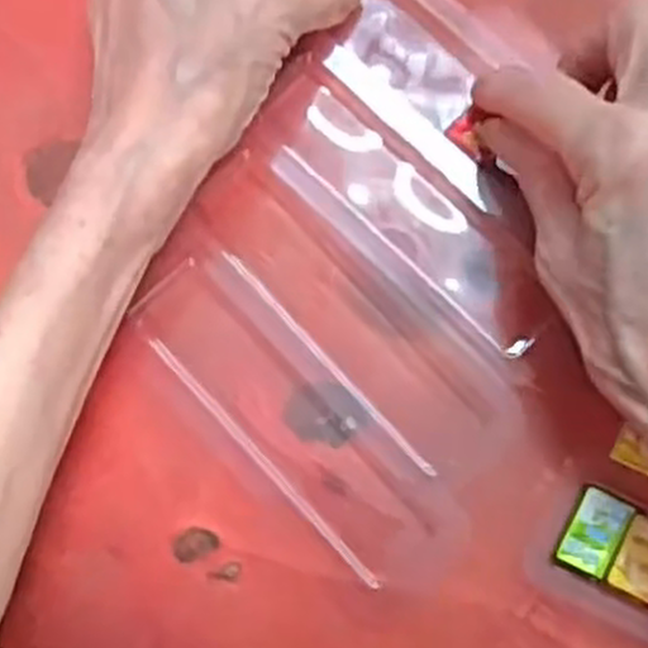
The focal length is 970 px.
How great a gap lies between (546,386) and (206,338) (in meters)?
0.11

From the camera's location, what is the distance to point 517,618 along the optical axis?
1.020 feet

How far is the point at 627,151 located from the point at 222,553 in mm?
173

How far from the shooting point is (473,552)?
0.32m

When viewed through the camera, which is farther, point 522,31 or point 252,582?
point 522,31

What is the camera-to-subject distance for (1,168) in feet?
1.11

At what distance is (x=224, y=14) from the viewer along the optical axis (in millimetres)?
292

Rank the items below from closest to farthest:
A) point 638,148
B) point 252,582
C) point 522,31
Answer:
point 638,148, point 252,582, point 522,31

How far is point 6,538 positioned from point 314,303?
0.418 feet

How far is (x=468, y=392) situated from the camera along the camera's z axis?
323mm

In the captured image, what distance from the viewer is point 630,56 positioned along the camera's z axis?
11.51 inches

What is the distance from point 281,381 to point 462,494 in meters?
0.07

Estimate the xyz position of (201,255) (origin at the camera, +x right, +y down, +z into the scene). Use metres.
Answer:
(-0.042, -0.023, 0.334)

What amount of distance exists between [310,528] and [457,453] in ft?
0.18

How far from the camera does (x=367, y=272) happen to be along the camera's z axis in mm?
334

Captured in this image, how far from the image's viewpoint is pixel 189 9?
0.29 m

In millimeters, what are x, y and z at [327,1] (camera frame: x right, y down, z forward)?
(0, -102, 324)

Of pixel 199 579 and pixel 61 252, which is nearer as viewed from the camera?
pixel 61 252

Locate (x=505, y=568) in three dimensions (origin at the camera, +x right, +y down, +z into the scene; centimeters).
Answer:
(5.9, 8.1, 31.4)

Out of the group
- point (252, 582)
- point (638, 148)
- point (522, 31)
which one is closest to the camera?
point (638, 148)

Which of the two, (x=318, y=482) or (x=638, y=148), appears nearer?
(x=638, y=148)

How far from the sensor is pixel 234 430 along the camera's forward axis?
32.3 centimetres

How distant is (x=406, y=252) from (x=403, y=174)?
0.03 metres
